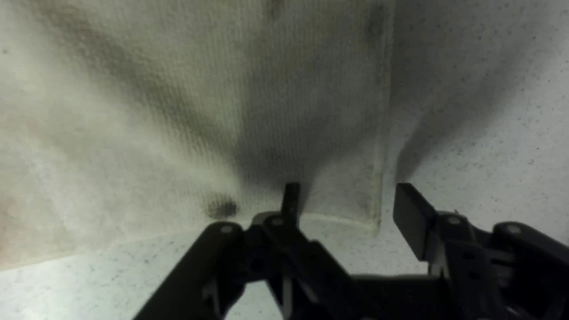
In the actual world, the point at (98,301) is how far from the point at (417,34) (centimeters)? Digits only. 20.2
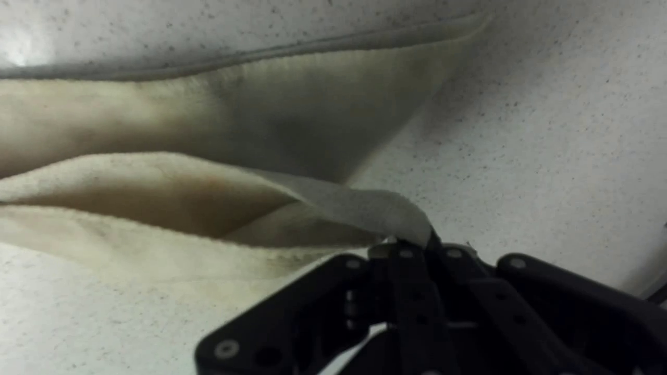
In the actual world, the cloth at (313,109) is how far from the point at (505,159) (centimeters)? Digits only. 13.2
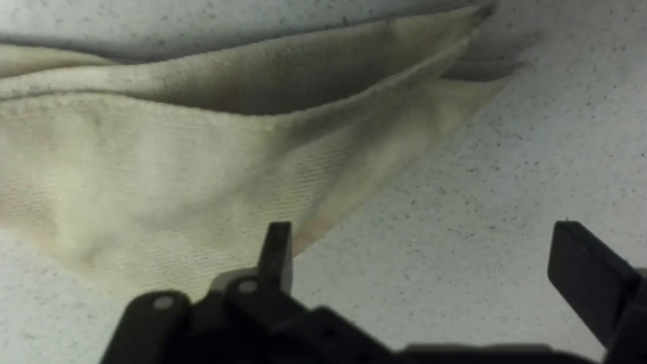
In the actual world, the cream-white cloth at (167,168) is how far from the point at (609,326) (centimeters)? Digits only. 14.9
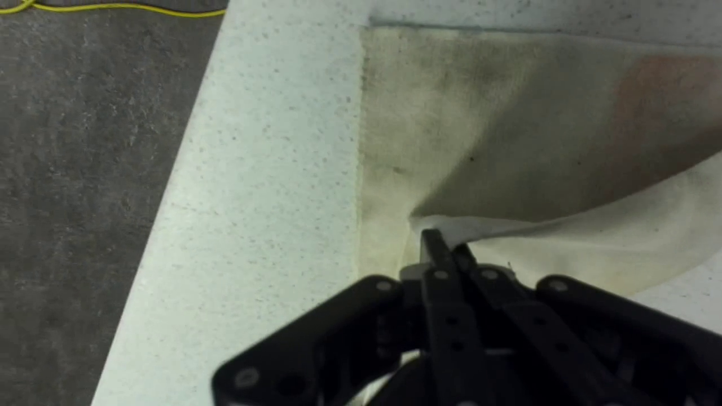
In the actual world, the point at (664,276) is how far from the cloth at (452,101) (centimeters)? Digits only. 17.7
